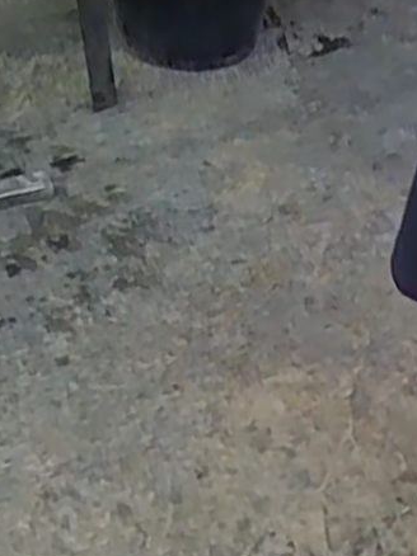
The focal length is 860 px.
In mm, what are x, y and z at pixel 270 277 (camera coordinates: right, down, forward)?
(61, -1, 851)

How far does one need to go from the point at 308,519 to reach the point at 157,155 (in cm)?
47.8

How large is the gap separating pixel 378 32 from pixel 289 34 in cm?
13.1

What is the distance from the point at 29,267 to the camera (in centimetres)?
84.5

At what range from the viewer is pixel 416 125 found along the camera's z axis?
1046 millimetres

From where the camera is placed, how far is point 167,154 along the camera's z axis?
98.4 centimetres

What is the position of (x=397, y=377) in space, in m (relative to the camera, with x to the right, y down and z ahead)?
(0.165, 0.087, 0.759)

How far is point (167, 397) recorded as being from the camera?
28.82 inches

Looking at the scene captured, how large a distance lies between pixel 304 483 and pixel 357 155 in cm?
45.0

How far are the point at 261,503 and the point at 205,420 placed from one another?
8.7cm

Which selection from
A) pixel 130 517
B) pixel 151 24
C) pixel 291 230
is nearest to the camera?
pixel 130 517

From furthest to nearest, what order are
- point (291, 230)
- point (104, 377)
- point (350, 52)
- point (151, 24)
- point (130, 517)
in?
point (350, 52)
point (151, 24)
point (291, 230)
point (104, 377)
point (130, 517)

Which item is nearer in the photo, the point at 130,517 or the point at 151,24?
the point at 130,517

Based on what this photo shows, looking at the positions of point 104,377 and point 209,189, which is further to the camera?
point 209,189

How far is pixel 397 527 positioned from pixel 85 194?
18.74 inches

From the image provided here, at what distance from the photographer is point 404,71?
1.145 meters

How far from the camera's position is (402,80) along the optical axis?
44.35 inches

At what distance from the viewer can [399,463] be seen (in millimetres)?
690

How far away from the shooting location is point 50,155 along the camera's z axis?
3.206 feet

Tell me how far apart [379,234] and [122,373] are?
31.8cm

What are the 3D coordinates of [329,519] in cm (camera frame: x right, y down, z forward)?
(9.1, 18.2, 65.5)

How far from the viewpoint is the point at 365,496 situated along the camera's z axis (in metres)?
0.670

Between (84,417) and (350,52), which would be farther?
(350,52)
